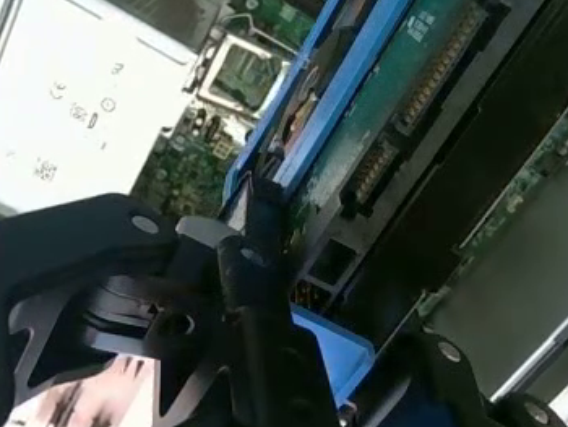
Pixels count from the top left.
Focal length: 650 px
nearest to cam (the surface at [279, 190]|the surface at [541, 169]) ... The surface at [279, 190].
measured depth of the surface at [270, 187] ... 15.7 centimeters.
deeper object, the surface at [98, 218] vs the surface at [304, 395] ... The surface at [98, 218].
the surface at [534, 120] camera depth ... 11.6 centimeters.
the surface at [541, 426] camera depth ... 11.4 centimeters.
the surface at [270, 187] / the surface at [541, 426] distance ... 8.0 centimeters.
